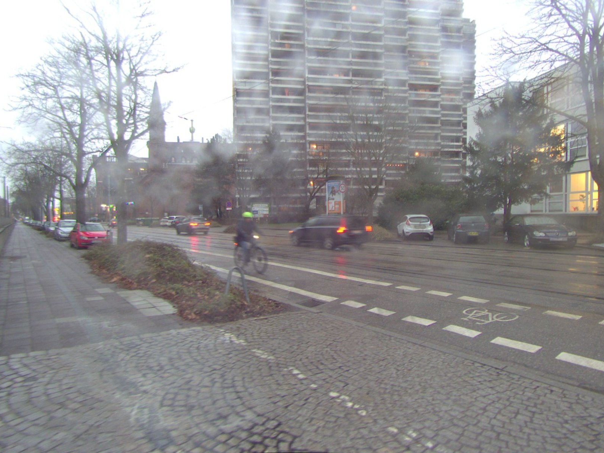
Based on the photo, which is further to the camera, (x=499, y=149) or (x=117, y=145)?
(x=499, y=149)

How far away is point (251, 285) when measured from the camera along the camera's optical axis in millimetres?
8812

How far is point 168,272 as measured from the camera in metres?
8.56

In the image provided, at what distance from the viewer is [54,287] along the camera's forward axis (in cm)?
798

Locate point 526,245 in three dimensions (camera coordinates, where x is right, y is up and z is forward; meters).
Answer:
(9.54, -0.79, 15.93)

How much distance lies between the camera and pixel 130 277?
872 cm

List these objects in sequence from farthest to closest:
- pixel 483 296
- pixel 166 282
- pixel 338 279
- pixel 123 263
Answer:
pixel 123 263 > pixel 338 279 > pixel 166 282 > pixel 483 296

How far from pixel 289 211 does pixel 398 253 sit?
4113cm

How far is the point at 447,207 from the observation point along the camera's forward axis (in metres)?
26.2

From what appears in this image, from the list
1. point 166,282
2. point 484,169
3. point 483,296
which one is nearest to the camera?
point 483,296

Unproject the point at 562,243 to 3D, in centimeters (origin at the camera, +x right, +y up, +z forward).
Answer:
(1103, -69, 1591)

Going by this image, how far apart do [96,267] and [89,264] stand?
1.26 meters

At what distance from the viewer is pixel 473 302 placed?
6.57 m

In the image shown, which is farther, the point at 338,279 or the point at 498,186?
the point at 498,186

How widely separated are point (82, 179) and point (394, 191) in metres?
23.2

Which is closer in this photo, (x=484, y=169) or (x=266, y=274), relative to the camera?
(x=266, y=274)

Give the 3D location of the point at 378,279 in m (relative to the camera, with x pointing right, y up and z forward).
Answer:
(1.79, -1.21, 8.77)

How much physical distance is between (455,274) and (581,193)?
2427 centimetres

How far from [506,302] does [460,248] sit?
9.31 meters

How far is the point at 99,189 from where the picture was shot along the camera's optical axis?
17.0 metres

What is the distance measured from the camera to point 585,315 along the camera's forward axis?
5.65m

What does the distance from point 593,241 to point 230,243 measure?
48.8ft

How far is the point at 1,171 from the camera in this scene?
22193 millimetres
